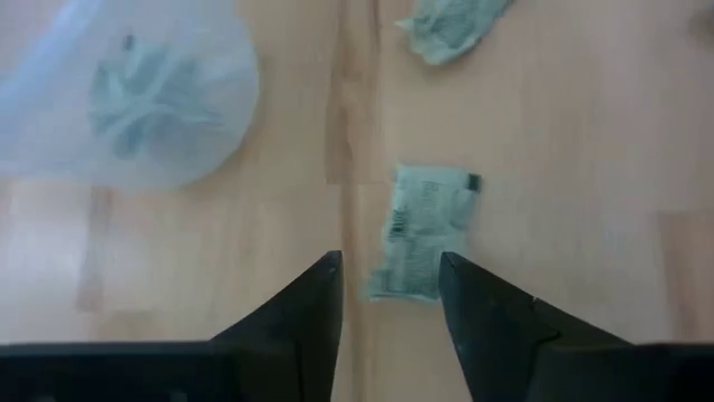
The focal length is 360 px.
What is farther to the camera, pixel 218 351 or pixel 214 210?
pixel 214 210

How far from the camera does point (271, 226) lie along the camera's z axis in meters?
0.139

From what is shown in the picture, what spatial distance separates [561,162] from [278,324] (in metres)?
0.108

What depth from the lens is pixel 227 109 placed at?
144 millimetres

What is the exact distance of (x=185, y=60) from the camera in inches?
5.94

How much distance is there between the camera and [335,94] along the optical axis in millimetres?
143

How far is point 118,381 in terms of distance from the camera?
3.5 centimetres

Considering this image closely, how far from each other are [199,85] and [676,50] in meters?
0.177

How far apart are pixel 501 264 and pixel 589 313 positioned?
0.099 ft

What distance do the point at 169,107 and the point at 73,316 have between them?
9.6 centimetres

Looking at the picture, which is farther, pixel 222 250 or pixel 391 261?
pixel 222 250

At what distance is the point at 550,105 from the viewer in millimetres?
127

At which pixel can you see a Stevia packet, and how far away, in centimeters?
[422, 232], 12.2 centimeters

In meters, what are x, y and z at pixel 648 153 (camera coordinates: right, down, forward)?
(0.095, -0.017, 0.118)

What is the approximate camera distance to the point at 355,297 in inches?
5.05

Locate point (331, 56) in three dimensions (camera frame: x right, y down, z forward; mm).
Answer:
(-11, -60, 146)

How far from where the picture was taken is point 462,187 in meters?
0.127
